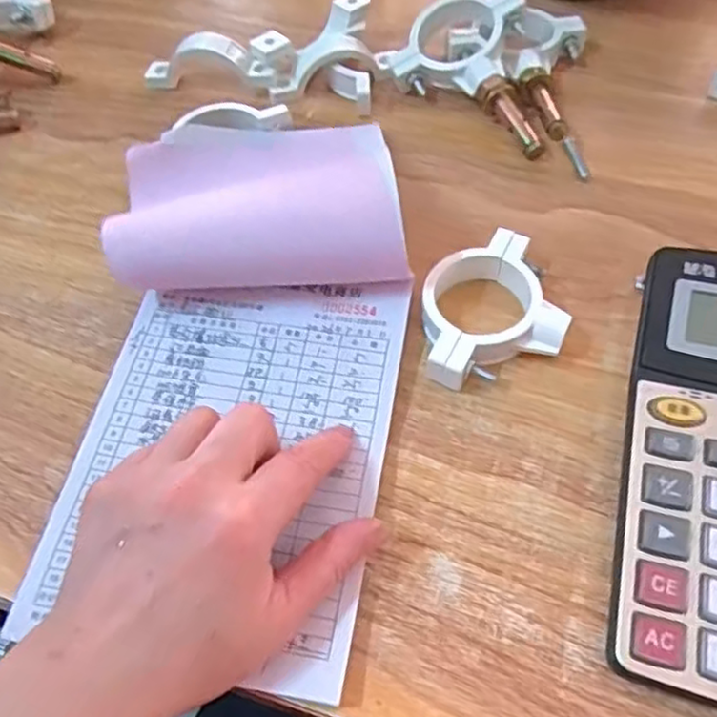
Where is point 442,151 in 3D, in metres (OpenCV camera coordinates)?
(0.050, -0.123, 0.409)

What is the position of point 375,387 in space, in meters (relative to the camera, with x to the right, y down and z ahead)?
(0.008, 0.013, 0.313)

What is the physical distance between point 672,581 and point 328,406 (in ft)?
0.50

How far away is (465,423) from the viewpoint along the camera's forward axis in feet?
1.01

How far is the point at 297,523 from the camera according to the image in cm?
27.8

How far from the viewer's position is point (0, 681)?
0.743ft

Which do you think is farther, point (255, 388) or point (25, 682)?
point (255, 388)

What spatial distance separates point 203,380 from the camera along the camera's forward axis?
321mm

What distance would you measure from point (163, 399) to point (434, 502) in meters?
0.13

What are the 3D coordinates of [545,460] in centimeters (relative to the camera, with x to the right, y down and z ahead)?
(8.0, 4.4, 29.7)

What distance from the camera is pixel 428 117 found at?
0.43 meters

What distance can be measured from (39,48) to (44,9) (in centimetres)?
3.0

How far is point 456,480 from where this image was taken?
11.56 inches

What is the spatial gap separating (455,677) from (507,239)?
203 mm

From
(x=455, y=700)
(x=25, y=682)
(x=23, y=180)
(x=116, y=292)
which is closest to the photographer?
(x=25, y=682)

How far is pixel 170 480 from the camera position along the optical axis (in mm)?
242

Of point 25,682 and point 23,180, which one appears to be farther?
point 23,180

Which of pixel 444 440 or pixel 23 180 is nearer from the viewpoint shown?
pixel 444 440

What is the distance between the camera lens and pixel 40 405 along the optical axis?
32.4 cm

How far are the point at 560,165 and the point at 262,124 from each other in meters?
0.18

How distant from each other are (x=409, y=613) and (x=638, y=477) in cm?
10.3

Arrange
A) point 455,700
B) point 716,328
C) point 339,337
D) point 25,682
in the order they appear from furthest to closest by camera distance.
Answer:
point 339,337 > point 716,328 > point 455,700 > point 25,682

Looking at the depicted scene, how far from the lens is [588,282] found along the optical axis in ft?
1.16
